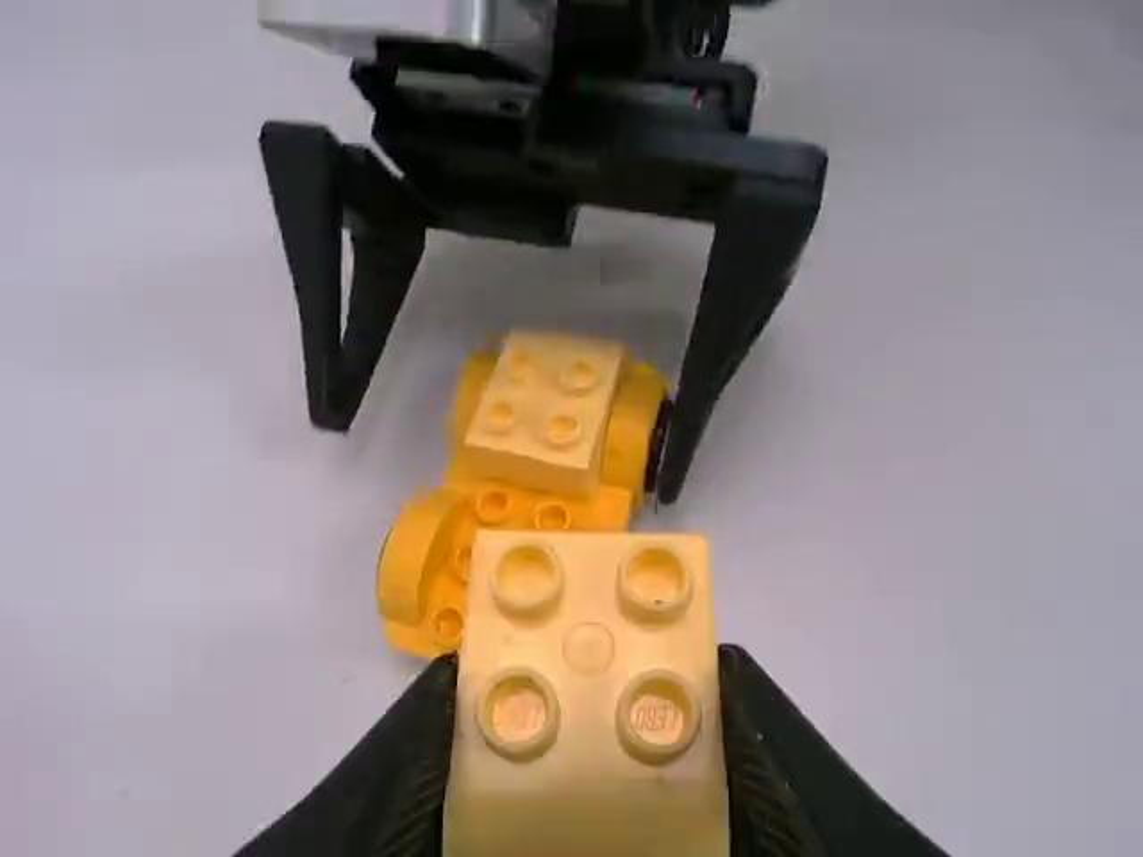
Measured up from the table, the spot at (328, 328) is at five centimetres.
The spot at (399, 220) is four centimetres above the table.
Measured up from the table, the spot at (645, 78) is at nine centimetres.
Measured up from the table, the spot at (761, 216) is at eight centimetres.
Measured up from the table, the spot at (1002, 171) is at zero centimetres.
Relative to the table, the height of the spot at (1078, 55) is zero centimetres.
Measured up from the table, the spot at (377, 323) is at three centimetres.
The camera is eighteen centimetres above the table.
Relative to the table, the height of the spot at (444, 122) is eight centimetres.
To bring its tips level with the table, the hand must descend nine centimetres.
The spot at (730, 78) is nine centimetres above the table.
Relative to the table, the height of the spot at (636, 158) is eight centimetres.
